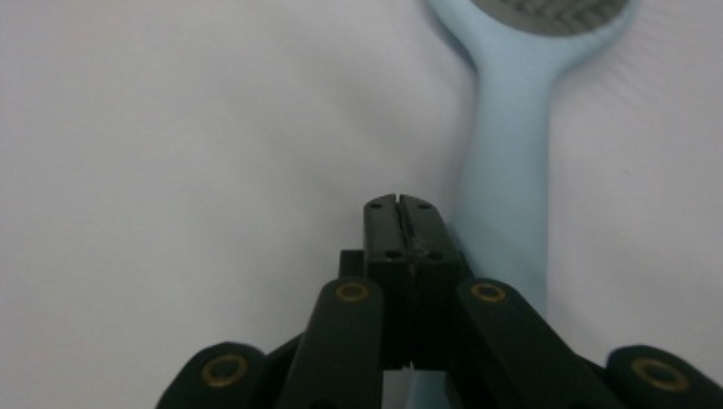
- Estimate the real-world distance between the slim handle near (507, 186) and point (316, 15).
- 9.0 cm
- How far does the slim handle near (507, 186) lie from the point of view of this shot?
- 9.2 cm
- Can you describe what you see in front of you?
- I see a light blue brush-like object with a grey, textured patch in its rounded head, lying on a plain whitish surface. My black gripper is in the foreground with its jaws closed, covering part of the object's handle.
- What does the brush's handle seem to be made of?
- Smooth plastic
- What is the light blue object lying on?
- A plain whitish surface
